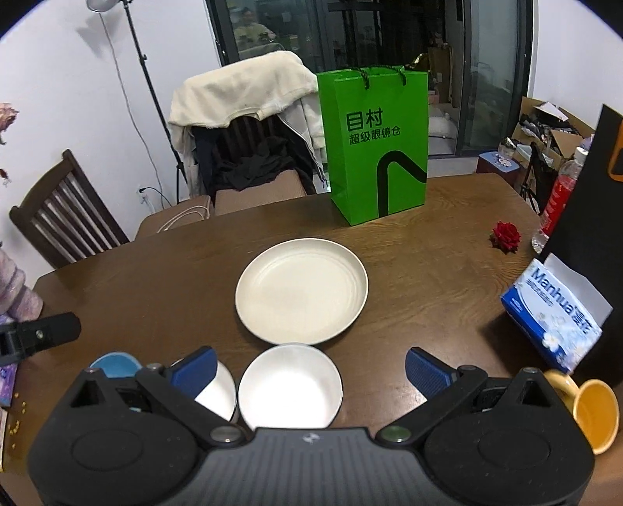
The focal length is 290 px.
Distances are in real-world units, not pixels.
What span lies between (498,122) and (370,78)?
2.674 meters

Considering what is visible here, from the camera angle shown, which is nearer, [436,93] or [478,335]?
[478,335]

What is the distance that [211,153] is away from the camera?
118.3cm

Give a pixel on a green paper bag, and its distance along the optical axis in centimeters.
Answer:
(375, 152), 45.9 centimeters

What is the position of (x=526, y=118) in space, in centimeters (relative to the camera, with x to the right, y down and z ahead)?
(182.4, -138.1, 165.7)

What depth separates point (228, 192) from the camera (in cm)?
119.8

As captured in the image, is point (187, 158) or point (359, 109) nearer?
point (359, 109)

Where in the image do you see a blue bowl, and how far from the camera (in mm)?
(115, 362), 351 mm

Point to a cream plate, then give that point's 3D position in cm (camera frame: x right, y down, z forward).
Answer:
(301,290), at (-1.7, 1.5, 46.6)

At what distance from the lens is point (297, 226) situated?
0.578m

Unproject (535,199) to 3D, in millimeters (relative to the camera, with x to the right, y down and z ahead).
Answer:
(1154, -424, 1119)

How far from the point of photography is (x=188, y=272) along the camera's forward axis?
53.9 centimetres

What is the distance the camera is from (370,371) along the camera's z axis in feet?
1.225

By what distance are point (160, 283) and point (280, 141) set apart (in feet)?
3.116

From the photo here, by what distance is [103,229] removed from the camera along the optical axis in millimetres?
1019

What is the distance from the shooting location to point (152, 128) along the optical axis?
52.14 inches

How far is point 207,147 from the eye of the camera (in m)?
1.150

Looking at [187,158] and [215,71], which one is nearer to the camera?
[215,71]

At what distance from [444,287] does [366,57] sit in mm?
3705

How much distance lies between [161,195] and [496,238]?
177.7cm

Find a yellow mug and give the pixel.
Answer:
(592, 412)

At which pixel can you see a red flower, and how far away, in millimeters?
(506,235), 458 millimeters

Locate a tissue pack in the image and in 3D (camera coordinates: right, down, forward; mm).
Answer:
[552,315], at (305, 44, 271)
